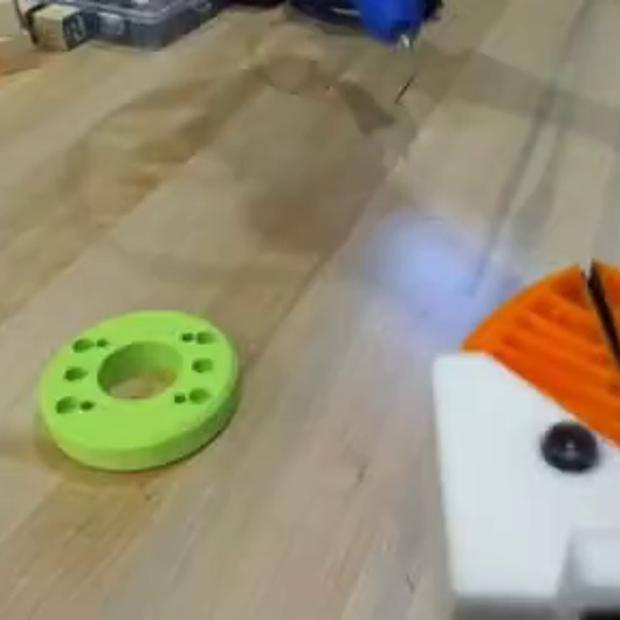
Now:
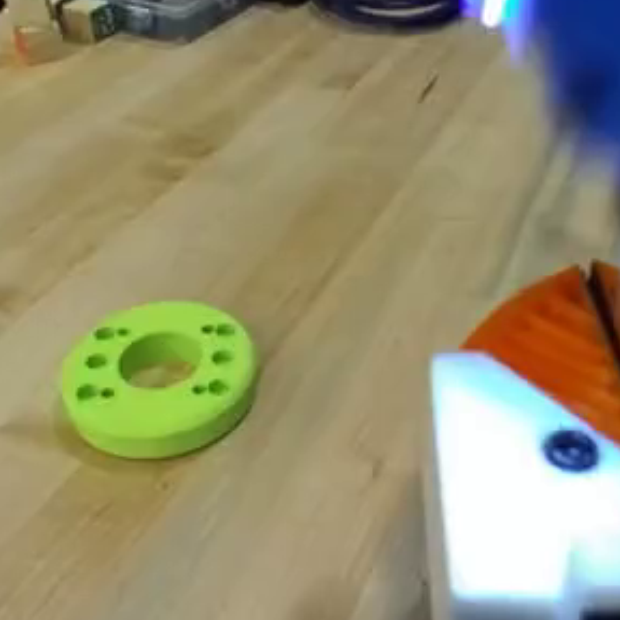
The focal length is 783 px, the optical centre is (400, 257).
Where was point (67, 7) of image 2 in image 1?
[39, 15]
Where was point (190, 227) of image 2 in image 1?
[168, 234]
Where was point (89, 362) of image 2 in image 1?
[68, 375]
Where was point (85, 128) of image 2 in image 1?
[59, 137]
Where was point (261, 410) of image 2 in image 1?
[244, 417]
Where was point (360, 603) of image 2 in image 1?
[348, 609]
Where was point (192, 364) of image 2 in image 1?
[173, 374]
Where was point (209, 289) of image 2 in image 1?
[188, 297]
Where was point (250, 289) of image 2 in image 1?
[229, 295]
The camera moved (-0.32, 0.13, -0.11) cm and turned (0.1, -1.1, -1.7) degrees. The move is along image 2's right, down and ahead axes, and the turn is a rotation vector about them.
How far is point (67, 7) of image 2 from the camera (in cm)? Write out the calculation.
Same point in image 1: (39, 15)
Lens distortion: small
Without the rotation = (39, 15) rotated by (-0.1, 1.1, 1.7) degrees = (64, 8)
Disparity in x = 64 - 67 = -3 px, too small to triangulate
Estimated depth ~ 68.0 cm
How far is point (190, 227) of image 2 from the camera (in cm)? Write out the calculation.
Same point in image 1: (168, 234)
Lens distortion: small
Without the rotation = (168, 234) rotated by (-0.1, 1.1, 1.7) degrees = (185, 229)
Disparity in x = 185 - 190 = -5 px, too small to triangulate
Estimated depth ~ 48.5 cm
